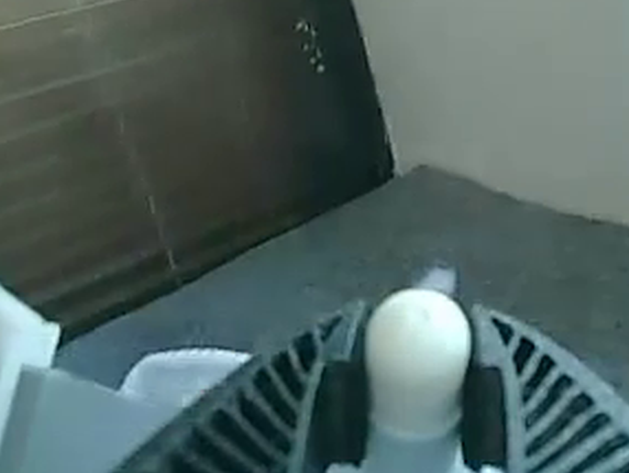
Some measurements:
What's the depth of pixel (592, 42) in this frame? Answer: 569 mm.
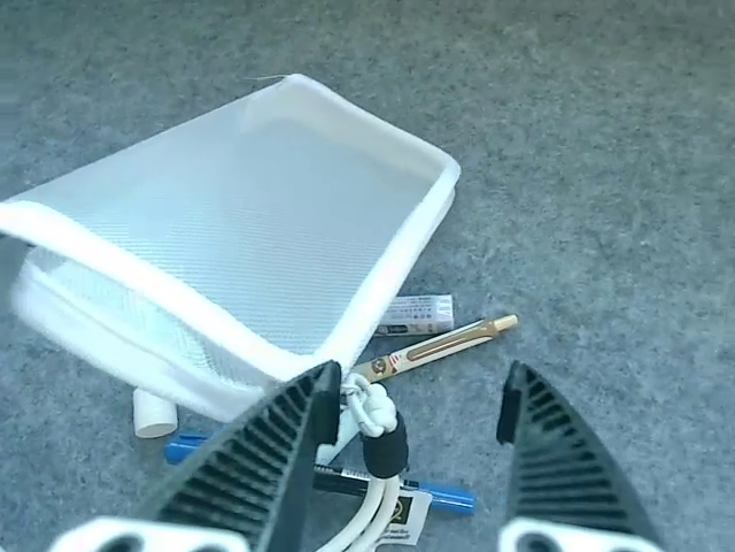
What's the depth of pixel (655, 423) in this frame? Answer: 232 mm.
